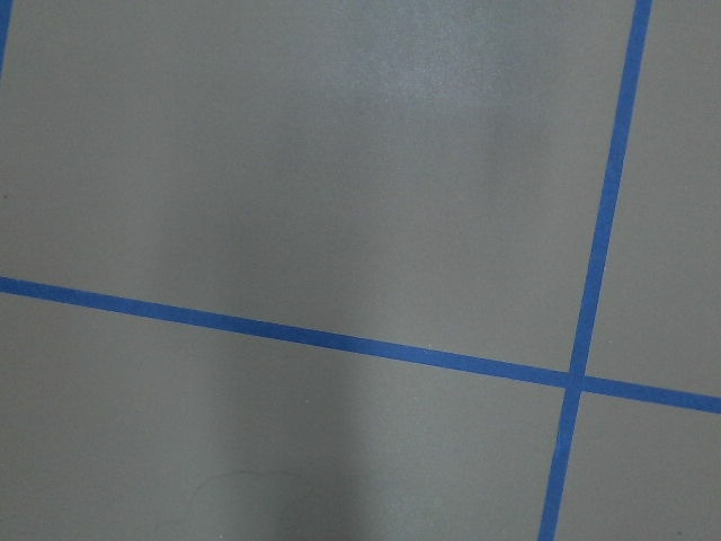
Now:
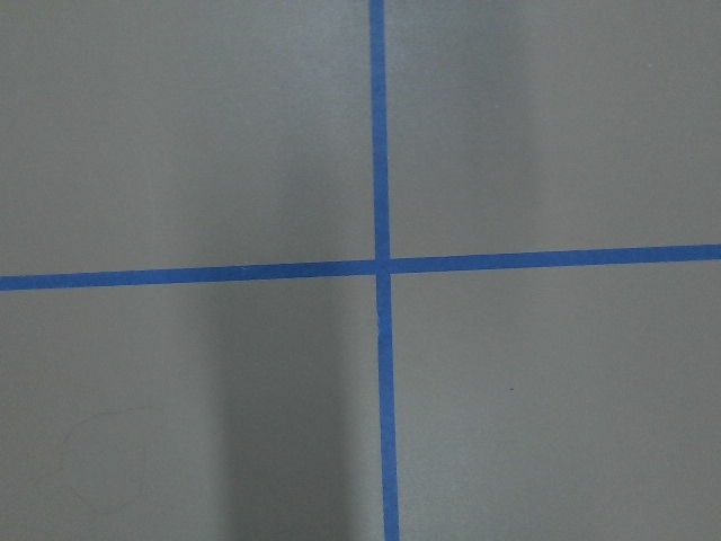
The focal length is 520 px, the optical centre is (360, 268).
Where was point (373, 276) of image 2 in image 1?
[562, 390]
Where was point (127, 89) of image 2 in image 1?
[337, 130]
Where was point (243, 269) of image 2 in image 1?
[425, 353]
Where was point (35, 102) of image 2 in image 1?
[229, 119]
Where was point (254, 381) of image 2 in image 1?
[412, 471]
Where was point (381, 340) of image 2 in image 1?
[556, 458]
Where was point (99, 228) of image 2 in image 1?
[276, 274]
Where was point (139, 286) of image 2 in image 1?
[307, 347]
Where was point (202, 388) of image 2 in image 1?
[355, 467]
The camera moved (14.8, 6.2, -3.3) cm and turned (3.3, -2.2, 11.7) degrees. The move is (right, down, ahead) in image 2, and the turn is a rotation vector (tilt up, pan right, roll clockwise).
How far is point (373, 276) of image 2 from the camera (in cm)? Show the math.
Match in image 1: (562, 390)
Lens distortion: small
With the camera's turn undone = (562, 390) rotated by (-3.3, 2.2, -11.7) degrees = (612, 377)
Parallax in x = 612 - 373 = 239 px
Pixels from centre = 612 - 360 = 252 px
Depth = (focal length * move right - pixels from centre * move ahead) / parallax = (520 * 14.8 - 252 * (-3.3)) / 239 = (7696 - (-831.6)) / 239 = 8527.6 / 239 = 35.7 cm
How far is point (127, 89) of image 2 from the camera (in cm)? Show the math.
Match in image 1: (337, 130)
Lens distortion: small
With the camera's turn undone = (337, 130) rotated by (-3.3, 2.2, -11.7) degrees = (333, 167)
Parallax in x = 333 - 127 = 206 px
Pixels from centre = 333 - 360 = -27 px
Depth = (focal length * move right - pixels from centre * move ahead) / parallax = (520 * 14.8 - (-27) * (-3.3)) / 206 = (7696 - 89.1) / 206 = 7606.9 / 206 = 36.9 cm
